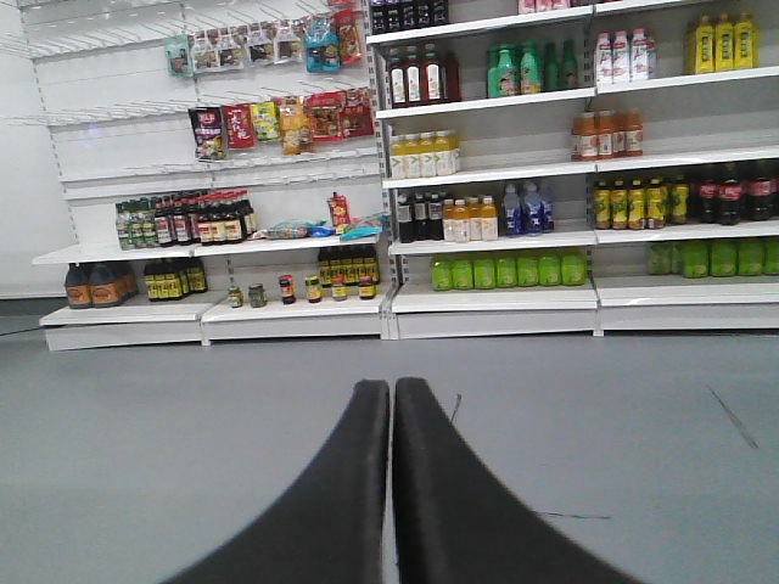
**sideways move needed to align with the dark divider located at (464, 532) (inches)?**
right: 0.3 inches

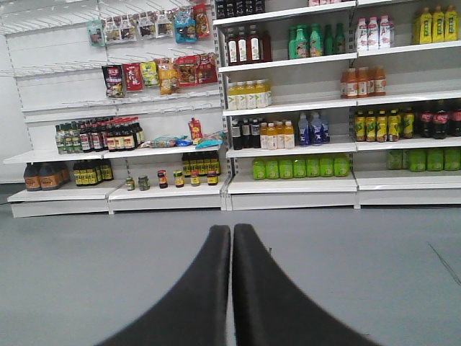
**sideways move needed to align with the dark divider located at (188, 317) (inches)?**
left: 0.3 inches

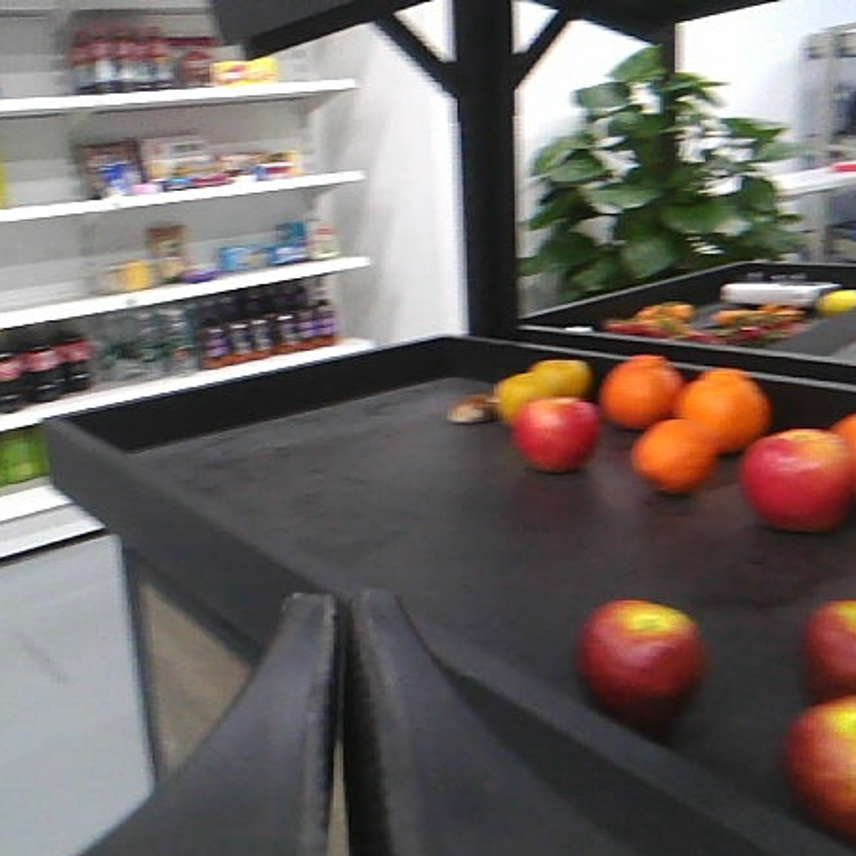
**sideways move needed to align with the dark divider located at (227, 837) (inches)?**
left: 0.3 inches

